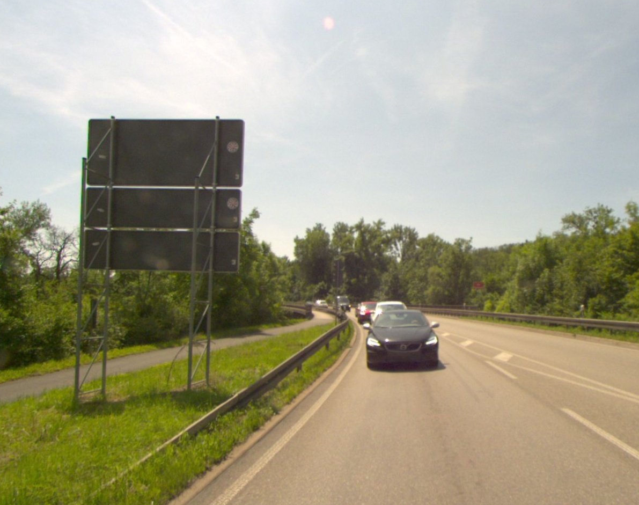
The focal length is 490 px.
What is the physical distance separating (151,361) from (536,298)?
75.1 ft

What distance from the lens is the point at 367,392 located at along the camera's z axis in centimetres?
909

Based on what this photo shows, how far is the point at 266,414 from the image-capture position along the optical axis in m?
7.02

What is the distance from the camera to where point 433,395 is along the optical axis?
8.40m

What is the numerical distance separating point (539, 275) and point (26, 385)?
2780cm

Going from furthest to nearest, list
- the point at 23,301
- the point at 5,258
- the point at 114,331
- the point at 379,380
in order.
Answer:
the point at 114,331 → the point at 5,258 → the point at 23,301 → the point at 379,380

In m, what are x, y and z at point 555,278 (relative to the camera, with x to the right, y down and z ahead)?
(14.90, 1.59, 28.52)

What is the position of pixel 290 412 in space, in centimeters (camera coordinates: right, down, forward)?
(-39, 247, 745)

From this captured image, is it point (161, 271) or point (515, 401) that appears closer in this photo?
point (515, 401)

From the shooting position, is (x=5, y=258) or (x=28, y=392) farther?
(x=5, y=258)

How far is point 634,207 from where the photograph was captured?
28344 millimetres

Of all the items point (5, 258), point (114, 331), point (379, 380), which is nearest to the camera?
point (379, 380)

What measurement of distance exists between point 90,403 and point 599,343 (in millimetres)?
15824

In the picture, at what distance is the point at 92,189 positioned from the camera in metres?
10.2

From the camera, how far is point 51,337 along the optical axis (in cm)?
1672

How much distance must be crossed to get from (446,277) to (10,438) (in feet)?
206

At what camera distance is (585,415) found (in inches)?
250

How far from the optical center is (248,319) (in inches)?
1215

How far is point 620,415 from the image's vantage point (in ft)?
20.2

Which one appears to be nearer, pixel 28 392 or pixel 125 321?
pixel 28 392

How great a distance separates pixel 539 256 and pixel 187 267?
1055 inches

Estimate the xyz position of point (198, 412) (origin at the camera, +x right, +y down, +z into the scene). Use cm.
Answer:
(-170, 238, 737)

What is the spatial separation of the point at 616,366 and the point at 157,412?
10.1 meters
